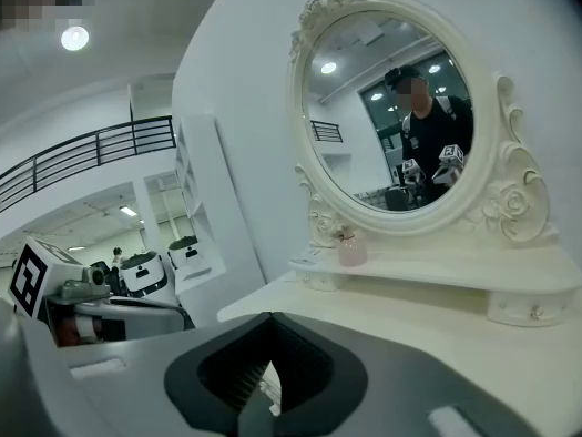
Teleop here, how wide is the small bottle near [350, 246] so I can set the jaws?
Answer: Roughly 7.6 cm.
